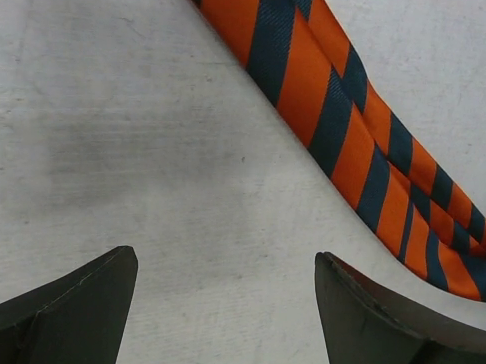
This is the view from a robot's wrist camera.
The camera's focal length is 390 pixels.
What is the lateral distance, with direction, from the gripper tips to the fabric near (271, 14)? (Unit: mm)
18 mm right to line up with the fabric near (271, 14).

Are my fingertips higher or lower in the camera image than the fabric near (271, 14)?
In the camera image, the fingertips appear lower than the fabric near (271, 14).

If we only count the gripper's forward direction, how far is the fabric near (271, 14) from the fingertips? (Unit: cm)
Something like 9.2 cm.

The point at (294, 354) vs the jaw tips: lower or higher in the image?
In the image, the point at (294, 354) appears lower than the jaw tips.

